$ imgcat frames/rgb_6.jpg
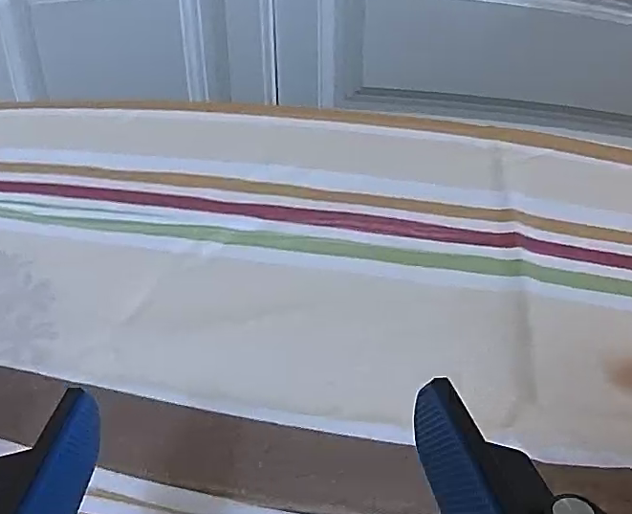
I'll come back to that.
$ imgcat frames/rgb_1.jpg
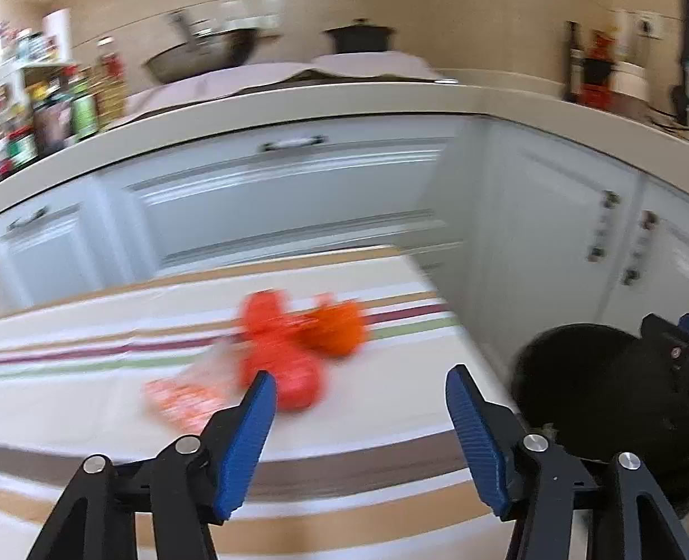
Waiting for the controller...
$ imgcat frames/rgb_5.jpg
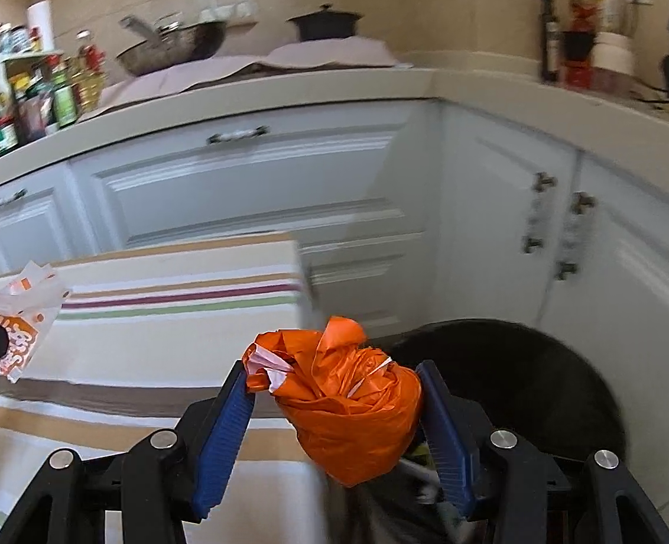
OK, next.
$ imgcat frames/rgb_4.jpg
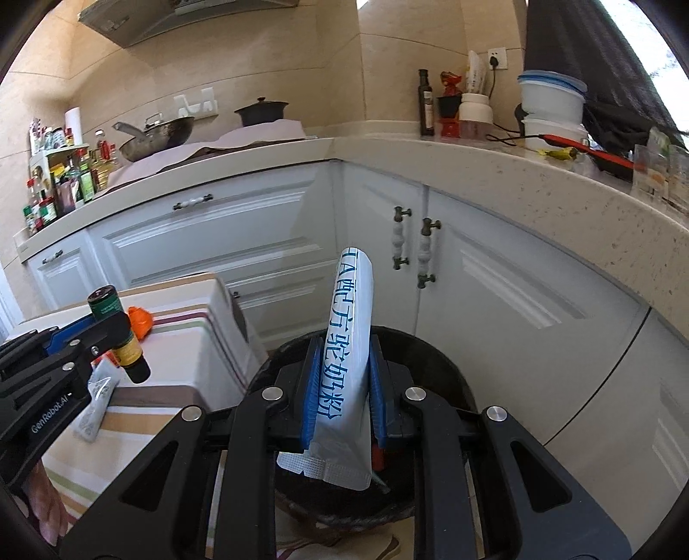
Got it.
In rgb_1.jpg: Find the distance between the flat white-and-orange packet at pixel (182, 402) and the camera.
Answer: Roughly 0.202 meters from the viewpoint.
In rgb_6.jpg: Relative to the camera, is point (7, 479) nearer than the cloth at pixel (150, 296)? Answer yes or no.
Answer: Yes
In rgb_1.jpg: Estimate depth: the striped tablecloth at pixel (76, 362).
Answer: I'd say 0.254 meters.
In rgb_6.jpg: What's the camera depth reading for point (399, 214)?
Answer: 0.281 meters, roughly.
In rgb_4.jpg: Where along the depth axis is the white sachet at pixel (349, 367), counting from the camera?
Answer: Approximately 0.101 meters.
